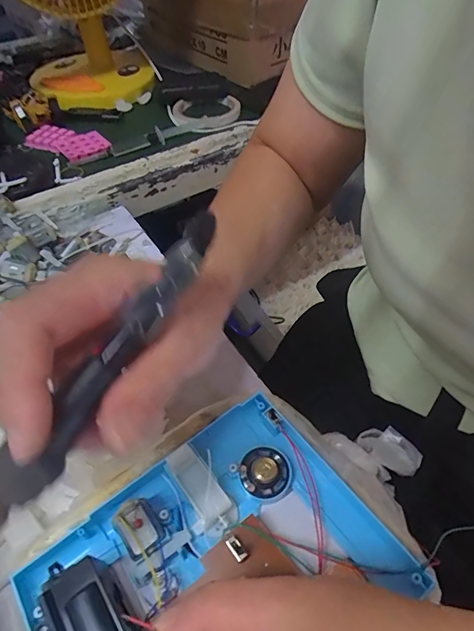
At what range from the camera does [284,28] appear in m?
0.62

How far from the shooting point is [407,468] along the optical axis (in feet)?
0.78

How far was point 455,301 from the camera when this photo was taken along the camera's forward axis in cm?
22.7

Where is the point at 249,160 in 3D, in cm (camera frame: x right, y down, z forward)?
(1.1, -13.6, 35.1)

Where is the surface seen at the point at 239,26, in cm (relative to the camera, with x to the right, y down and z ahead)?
(0.4, -42.0, 58.4)

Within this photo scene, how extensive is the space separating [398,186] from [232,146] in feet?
1.05

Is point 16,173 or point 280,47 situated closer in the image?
point 16,173

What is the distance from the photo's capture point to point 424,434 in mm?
322

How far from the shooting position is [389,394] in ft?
1.17

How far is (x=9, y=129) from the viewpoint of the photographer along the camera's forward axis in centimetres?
57.6

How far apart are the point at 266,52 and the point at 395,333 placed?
0.51 meters

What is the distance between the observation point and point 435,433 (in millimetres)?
320

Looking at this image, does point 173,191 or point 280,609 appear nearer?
point 280,609

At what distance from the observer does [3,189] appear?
0.45 meters

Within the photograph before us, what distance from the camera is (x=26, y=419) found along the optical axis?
125mm

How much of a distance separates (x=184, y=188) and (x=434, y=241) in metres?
0.35

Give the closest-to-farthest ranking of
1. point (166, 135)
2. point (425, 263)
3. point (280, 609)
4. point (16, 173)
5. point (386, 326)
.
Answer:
point (280, 609), point (425, 263), point (386, 326), point (16, 173), point (166, 135)

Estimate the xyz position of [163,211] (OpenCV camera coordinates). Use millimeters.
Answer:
(-94, -133, 511)

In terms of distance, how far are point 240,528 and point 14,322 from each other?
155 millimetres

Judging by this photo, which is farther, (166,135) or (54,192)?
(166,135)

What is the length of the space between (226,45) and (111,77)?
0.626 ft

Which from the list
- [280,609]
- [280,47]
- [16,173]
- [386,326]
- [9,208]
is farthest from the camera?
[280,47]
